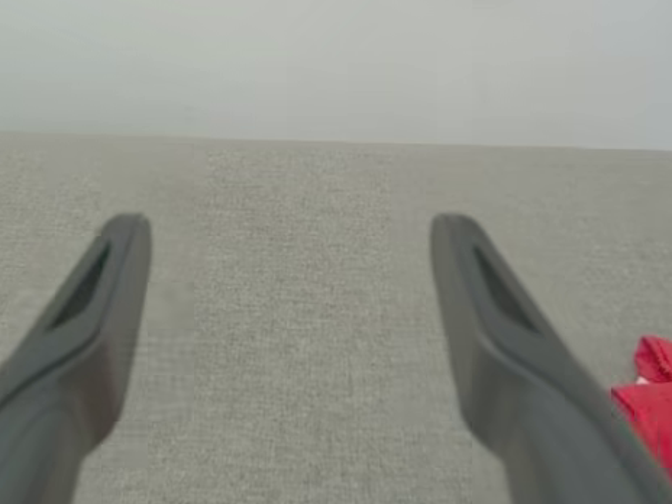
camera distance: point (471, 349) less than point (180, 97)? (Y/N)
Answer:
Y
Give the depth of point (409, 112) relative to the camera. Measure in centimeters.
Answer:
About 66.0 cm
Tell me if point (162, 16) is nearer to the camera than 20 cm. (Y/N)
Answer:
N
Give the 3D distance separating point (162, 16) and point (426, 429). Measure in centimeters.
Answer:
About 46.2 cm
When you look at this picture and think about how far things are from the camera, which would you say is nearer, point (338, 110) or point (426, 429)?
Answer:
Point (426, 429)
